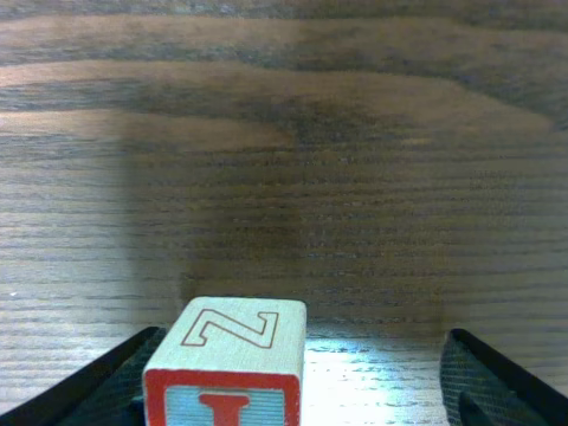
In the actual world, the surface at <162, 234> is how far from the surface at <556, 344>? I need it in mm.
about 106 millimetres
Please give distance of the surface at <147, 75> from the surface at <433, 299>. I need it in mm.
about 89 millimetres
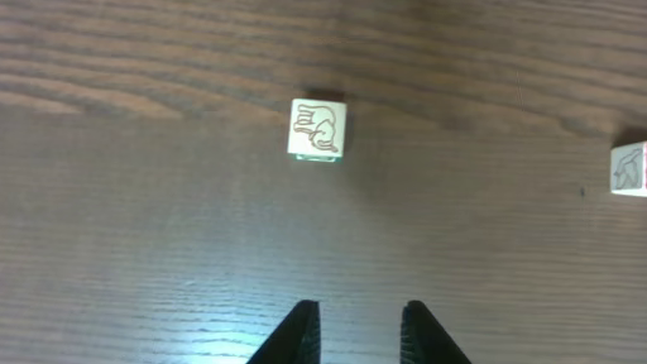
In the actual world, the surface at <430, 154> is how far from the surface at <493, 119>? I need it in mm.
about 48 millimetres
Please give distance of the surface at <439, 140> from the surface at <528, 307>. I need it in mm.
about 119 millimetres
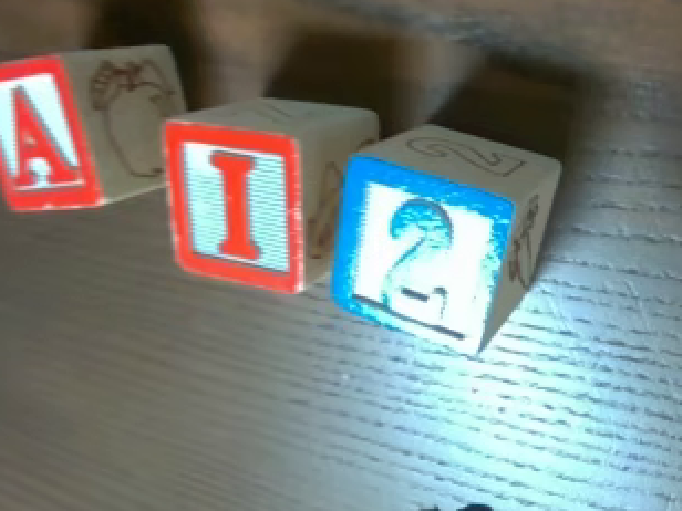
In the actual world, the surface at <118, 363> is how far from the surface at <572, 142>? I need it in mm.
about 148 millimetres
Please give distance of the surface at <56, 147> from the surface at <60, 76>. I need it in mm.
about 15 millimetres
